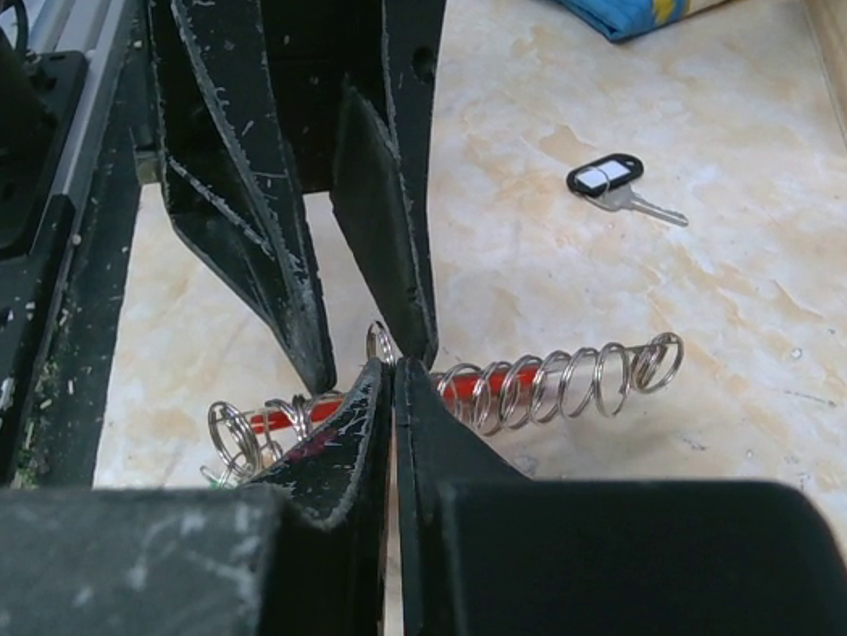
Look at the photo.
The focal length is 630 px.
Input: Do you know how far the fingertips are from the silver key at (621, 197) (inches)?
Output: 9.0
